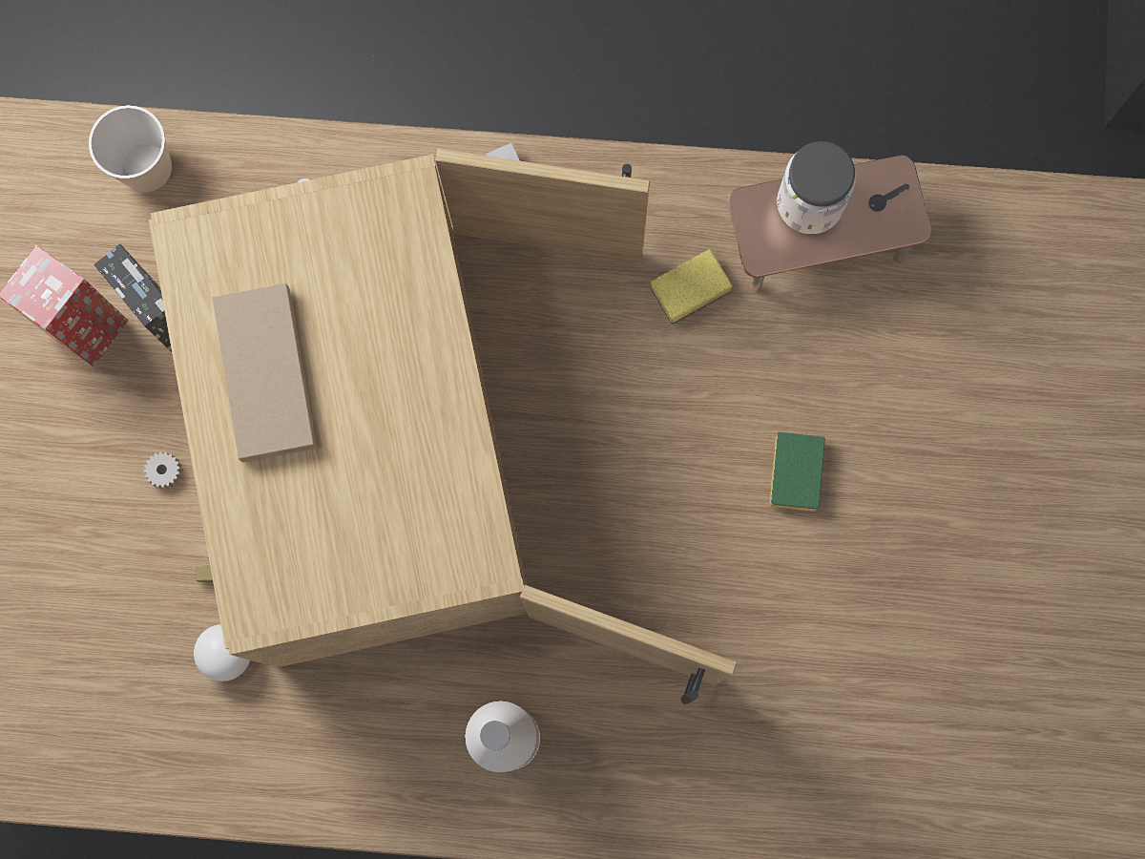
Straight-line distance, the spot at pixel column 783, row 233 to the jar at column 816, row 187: 0.12 m.
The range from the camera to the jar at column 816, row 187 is 2.02 m.
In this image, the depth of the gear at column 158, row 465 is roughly 2.17 m.
